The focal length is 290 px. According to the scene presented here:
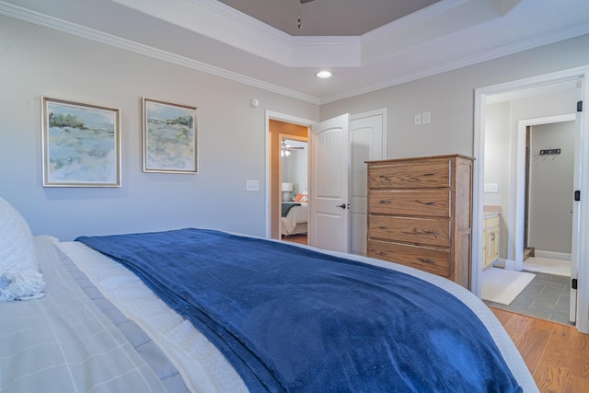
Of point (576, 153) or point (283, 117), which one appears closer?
point (576, 153)

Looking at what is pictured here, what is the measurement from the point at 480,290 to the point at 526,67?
2.11 meters

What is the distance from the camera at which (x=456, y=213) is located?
2.52 meters

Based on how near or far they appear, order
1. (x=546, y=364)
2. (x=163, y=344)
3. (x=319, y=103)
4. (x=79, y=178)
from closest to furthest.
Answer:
(x=163, y=344) < (x=546, y=364) < (x=79, y=178) < (x=319, y=103)

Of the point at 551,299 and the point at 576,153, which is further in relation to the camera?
the point at 551,299

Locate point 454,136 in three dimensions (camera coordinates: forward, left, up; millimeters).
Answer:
(3029, -1644, 616)

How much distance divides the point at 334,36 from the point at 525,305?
328 centimetres

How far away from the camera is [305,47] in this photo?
3.08 meters

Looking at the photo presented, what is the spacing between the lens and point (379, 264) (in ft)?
4.25

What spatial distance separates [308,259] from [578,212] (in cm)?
249

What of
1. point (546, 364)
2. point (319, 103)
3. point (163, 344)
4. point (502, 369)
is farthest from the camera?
point (319, 103)

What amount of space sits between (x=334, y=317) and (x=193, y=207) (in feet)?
8.31

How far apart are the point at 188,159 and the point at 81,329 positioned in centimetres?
246

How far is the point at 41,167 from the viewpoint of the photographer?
7.17ft

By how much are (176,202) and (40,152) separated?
1070 millimetres

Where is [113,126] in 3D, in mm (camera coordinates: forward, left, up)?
(2479, 1524, 589)

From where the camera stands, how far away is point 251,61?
2.95 m

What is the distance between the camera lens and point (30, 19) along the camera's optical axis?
215 centimetres

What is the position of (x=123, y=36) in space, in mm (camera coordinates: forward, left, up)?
(2461, 1428, 1340)

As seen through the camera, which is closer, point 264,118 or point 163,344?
point 163,344

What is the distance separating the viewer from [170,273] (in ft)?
3.65

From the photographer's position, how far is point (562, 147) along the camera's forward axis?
183 inches

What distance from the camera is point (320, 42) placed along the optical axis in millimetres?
3057
